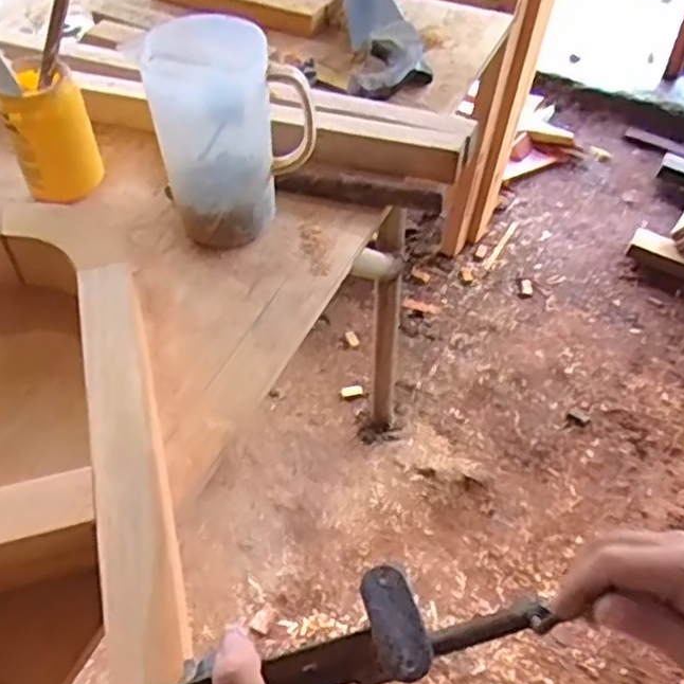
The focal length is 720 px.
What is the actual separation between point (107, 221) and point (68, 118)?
0.122 m

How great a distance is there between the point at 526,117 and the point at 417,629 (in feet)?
6.775

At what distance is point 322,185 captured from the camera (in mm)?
861

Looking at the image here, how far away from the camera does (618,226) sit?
7.094 feet

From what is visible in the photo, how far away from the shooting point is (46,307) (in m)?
0.741

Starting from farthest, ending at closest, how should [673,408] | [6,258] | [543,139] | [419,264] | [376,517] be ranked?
[543,139] > [419,264] > [673,408] > [376,517] > [6,258]

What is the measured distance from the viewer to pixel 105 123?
93.8cm

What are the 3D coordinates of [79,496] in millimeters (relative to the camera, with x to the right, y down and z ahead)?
(-199, 117, 542)

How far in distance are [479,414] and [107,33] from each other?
1.119 m

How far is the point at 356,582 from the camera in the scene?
1.434 meters

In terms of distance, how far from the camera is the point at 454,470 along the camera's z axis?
61.39 inches

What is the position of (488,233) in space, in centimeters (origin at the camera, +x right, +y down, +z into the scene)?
(42.0, -31.1, 205.0)

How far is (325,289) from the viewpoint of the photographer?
783mm

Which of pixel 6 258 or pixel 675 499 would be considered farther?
pixel 675 499

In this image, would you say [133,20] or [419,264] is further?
[419,264]

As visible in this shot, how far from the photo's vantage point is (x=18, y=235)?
0.727m

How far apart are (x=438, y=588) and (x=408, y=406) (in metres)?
0.411

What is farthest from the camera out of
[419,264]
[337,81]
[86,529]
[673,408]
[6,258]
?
[419,264]

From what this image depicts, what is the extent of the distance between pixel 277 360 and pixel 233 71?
306mm

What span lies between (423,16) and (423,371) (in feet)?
2.609

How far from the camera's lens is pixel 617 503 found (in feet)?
5.104

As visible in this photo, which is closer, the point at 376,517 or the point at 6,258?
the point at 6,258

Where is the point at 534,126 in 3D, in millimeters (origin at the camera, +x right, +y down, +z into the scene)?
(598, -670, 2225)
